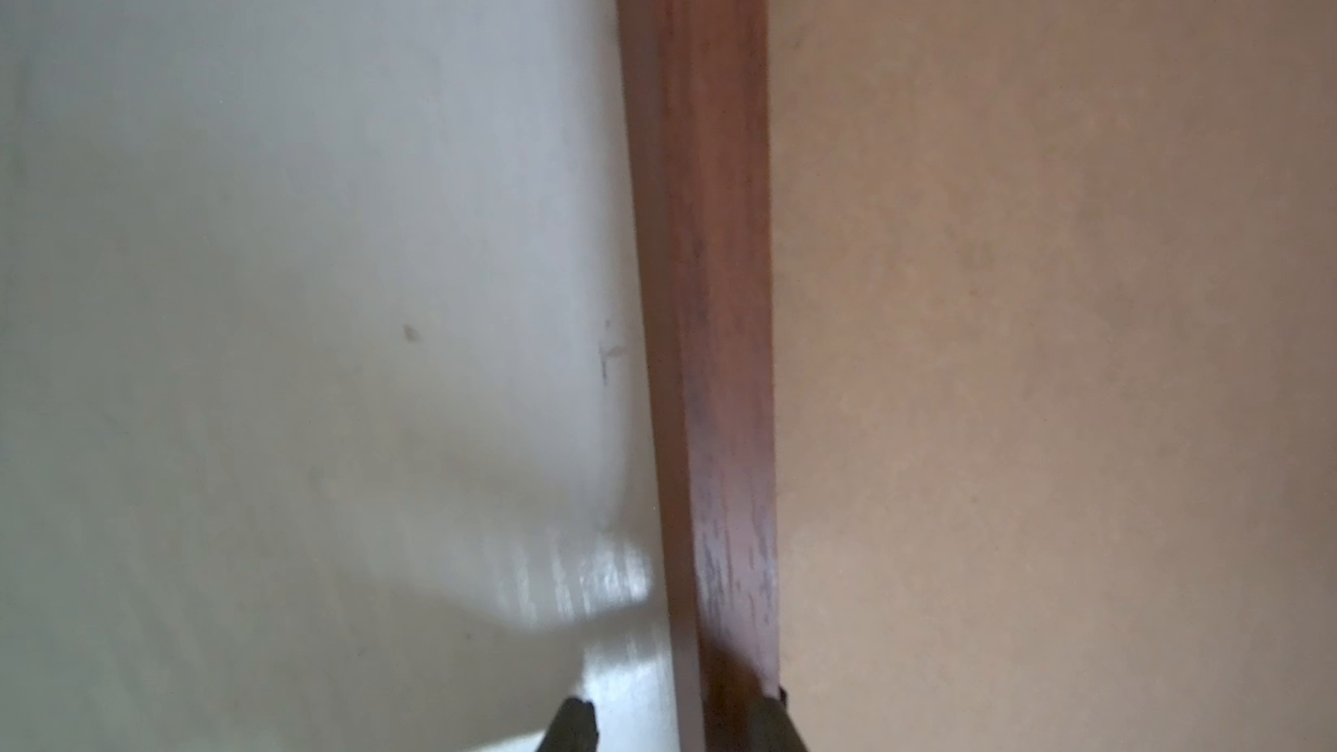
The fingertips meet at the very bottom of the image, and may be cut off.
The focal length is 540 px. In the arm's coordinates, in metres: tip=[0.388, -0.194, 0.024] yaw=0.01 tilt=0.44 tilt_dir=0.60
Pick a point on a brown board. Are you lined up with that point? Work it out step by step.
Brown board: at (1114, 149)
Where the gripper would land: (649, 697)
Gap right in the picture ≈ 0.099 m
Gap up in the picture ≈ 0.097 m
Picture right, in the arm's axes = (cos(yaw), sin(yaw)) = (cos(0.01), sin(0.01)) = (1.000, 0.010)
Picture up, in the arm's axes = (-sin(yaw), cos(yaw)) = (-0.010, 1.000)
Move = gap right · picture right + gap up · picture up = 0.099 · (1.000, 0.010) + 0.097 · (-0.010, 1.000) = (0.098, 0.098) m
New position = tip + move = (0.388, -0.194) + (0.098, 0.098) = (0.486, -0.096) m
Length of the move = √(0.098² + 0.098²) = 0.139 m
Lined up (within 0.02 m)? 0.139 ≥ 0.02, so no
